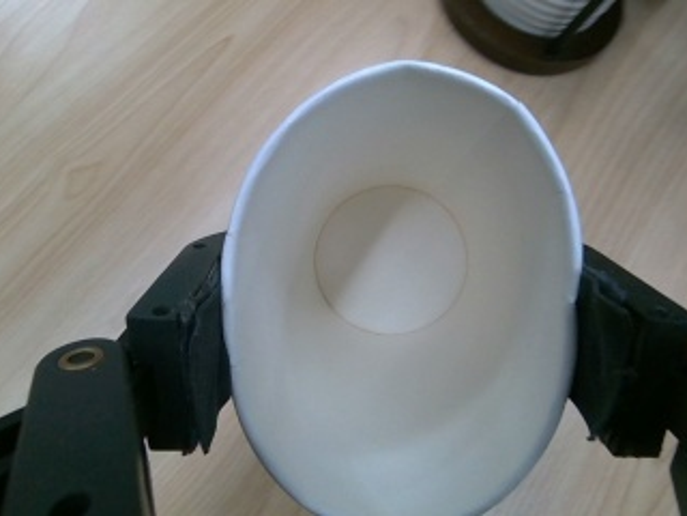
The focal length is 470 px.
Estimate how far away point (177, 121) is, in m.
0.22
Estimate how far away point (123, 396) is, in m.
0.06
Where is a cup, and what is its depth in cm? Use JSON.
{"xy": [398, 291], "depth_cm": 15.8}
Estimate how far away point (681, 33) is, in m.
0.28
